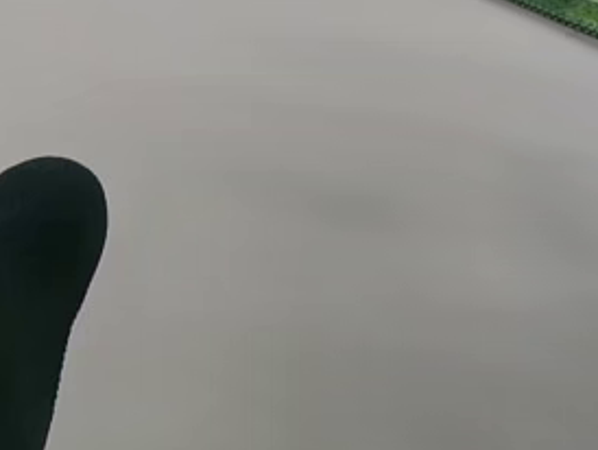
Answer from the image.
The surface at (280,298) has a depth from the camera of 153 mm.
Measured in 3D, the distance from the surface at (374,344) to the surface at (481,5) is 118 mm.
The distance separating the surface at (201,295) and the surface at (455,125) is roughly 72 mm.
Looking through the camera, the surface at (247,352) is about 144 mm away.
From the lens, the surface at (201,295) is about 152 mm away.
The Euclidean distance from the surface at (31,239) to the surface at (280,298) measures 71 mm.
